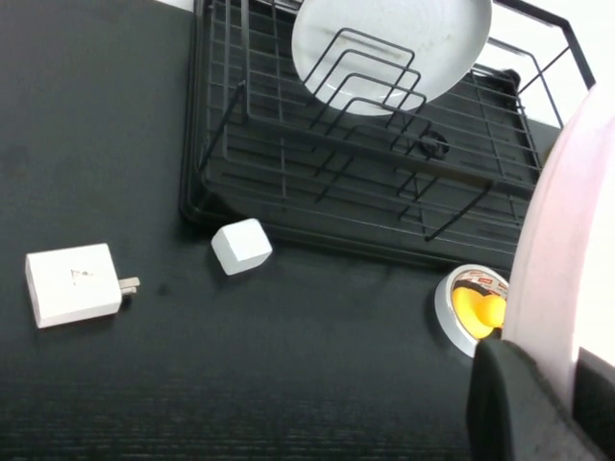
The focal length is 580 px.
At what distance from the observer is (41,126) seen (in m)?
0.481

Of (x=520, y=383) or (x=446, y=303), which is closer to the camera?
(x=520, y=383)

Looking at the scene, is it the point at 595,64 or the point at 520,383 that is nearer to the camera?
the point at 520,383

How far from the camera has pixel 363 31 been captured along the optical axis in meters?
0.559

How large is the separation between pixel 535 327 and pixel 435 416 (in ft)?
1.332

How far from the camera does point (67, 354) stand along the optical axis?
39.0 cm

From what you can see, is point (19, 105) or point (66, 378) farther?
point (19, 105)

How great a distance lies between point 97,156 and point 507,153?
1.596 ft

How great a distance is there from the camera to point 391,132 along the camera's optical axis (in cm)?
64.4

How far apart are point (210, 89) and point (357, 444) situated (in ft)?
1.098

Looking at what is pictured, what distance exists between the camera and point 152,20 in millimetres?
609

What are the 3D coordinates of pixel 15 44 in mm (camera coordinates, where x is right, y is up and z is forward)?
(-254, 172, 516)

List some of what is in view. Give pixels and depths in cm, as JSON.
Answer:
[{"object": "white cube", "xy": [241, 246], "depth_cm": 46.5}, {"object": "charger", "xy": [76, 282], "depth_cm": 39.1}]

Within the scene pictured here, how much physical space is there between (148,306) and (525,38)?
56.4cm

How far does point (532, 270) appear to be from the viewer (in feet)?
0.367

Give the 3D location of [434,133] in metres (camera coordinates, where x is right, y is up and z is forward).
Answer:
(0.151, 0.121, 0.670)

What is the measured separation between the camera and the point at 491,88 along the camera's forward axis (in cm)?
75.9

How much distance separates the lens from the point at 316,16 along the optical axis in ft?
1.779
